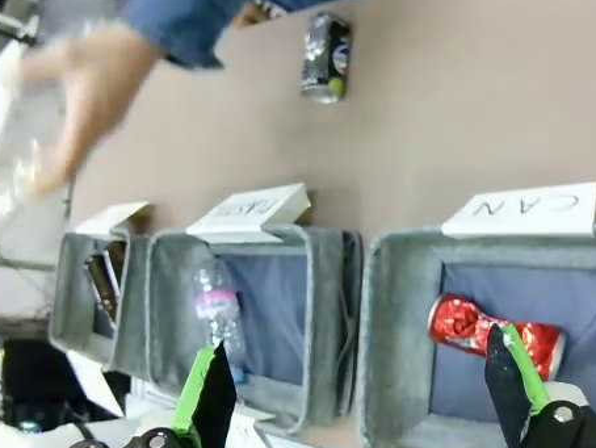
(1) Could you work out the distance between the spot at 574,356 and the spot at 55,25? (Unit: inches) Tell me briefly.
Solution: Just about 192.2 in.
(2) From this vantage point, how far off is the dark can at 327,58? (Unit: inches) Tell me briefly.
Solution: Approximately 22.9 in.
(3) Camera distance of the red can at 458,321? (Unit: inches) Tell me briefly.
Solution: Roughly 16.3 in.
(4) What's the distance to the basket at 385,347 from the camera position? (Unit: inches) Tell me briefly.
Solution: Looks like 17.7 in.
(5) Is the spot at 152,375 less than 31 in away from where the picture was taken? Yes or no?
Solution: yes
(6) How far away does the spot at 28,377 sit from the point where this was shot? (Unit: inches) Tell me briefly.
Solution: Somewhere near 65.0 in.
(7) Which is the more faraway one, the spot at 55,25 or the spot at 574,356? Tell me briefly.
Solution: The spot at 55,25.
